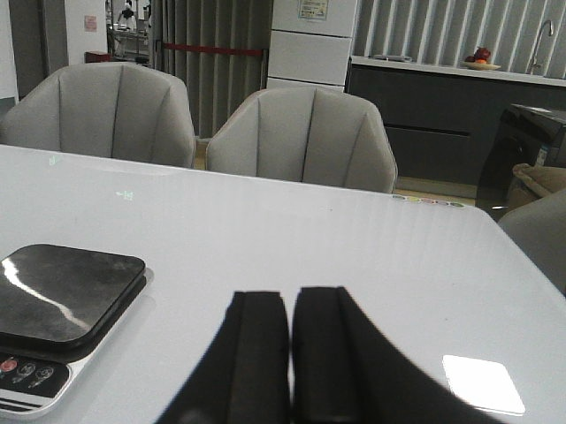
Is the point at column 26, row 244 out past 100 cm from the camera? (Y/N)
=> N
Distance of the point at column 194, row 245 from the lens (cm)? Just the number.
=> 59.3
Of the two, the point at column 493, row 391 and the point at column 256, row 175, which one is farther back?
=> point at column 256, row 175
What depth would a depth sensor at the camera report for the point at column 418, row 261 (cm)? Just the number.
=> 61.2
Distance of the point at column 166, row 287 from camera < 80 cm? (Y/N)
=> Y
